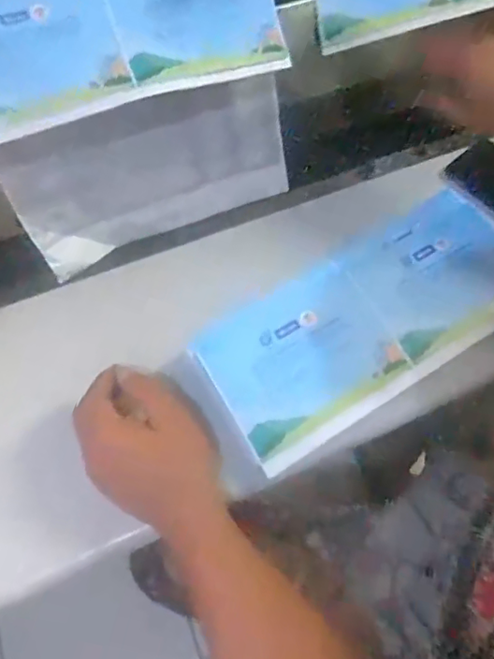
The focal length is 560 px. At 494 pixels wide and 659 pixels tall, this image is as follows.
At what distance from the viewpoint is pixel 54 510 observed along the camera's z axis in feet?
1.494

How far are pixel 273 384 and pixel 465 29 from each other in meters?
0.454

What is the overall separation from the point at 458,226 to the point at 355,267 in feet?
0.381

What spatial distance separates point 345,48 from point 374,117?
134 mm

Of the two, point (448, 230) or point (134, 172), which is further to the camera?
point (134, 172)

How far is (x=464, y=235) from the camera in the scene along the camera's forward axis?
0.525 metres

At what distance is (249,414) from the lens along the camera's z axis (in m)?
0.458

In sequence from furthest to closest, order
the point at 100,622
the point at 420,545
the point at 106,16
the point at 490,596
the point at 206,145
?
the point at 100,622 → the point at 206,145 → the point at 420,545 → the point at 106,16 → the point at 490,596

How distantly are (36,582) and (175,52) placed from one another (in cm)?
43.8

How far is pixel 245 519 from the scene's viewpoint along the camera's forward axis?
0.570m

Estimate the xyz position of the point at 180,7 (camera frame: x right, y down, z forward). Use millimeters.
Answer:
(-60, -286, 482)

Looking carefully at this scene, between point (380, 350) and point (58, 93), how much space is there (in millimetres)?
351

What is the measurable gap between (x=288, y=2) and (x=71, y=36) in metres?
0.207

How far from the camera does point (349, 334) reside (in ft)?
1.577

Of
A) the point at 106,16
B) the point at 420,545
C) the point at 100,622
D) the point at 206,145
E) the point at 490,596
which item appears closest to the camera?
the point at 490,596

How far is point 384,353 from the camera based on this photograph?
1.563 feet

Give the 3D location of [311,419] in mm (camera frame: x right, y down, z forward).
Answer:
(52, 71, 460)

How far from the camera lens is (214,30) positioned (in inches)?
19.51

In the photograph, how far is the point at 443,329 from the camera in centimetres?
48.6

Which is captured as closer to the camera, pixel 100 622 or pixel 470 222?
pixel 470 222

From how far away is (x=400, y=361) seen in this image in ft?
1.557

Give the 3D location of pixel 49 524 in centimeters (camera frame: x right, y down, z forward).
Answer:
(-14.8, 14.5, 45.1)
